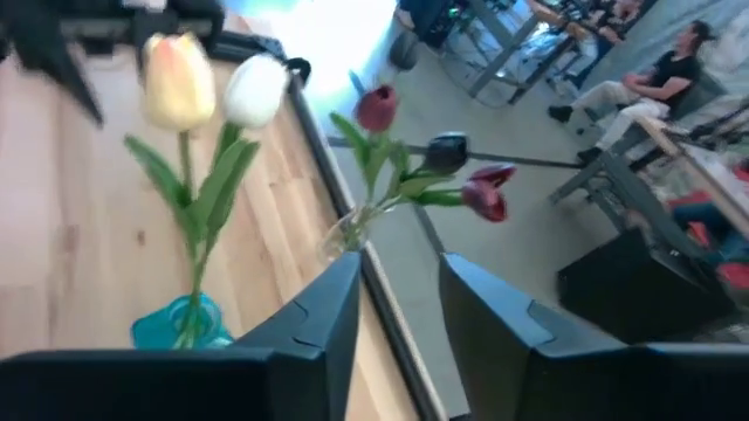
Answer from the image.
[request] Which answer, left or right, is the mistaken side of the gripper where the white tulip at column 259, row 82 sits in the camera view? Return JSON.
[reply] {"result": "right"}
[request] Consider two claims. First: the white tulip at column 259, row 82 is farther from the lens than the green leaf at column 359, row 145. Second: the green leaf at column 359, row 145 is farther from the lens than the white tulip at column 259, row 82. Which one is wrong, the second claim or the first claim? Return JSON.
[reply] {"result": "the first claim"}
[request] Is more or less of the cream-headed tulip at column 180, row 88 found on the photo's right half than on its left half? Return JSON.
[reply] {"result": "less"}
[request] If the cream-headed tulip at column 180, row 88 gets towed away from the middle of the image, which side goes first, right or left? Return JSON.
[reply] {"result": "left"}
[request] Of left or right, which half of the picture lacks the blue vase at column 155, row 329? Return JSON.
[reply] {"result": "right"}
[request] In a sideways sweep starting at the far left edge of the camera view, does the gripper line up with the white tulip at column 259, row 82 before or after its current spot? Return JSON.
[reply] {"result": "before"}
